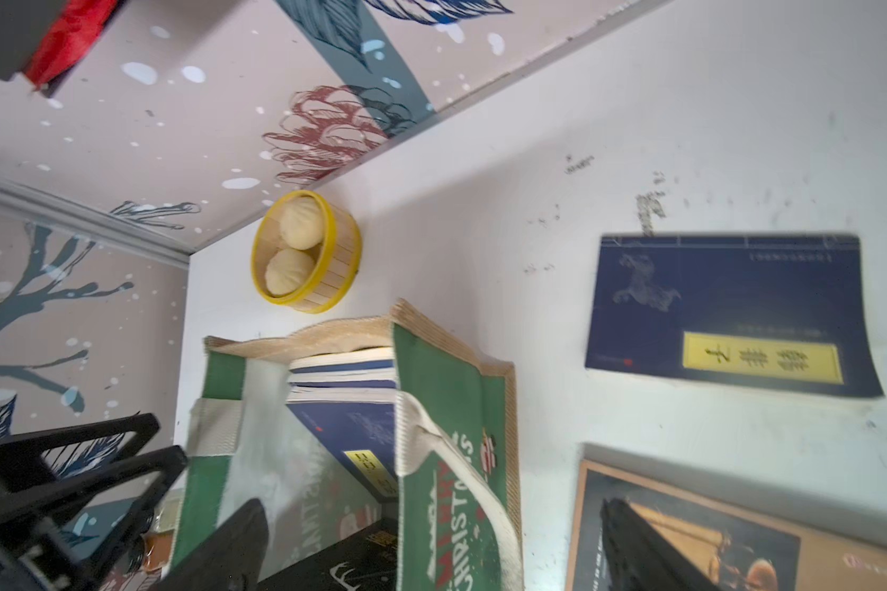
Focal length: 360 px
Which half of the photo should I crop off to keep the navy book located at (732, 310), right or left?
left
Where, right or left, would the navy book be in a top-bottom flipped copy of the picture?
right
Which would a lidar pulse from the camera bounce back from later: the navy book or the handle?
the navy book
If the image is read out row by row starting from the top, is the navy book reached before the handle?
yes
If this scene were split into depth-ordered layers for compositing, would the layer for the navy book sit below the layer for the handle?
yes
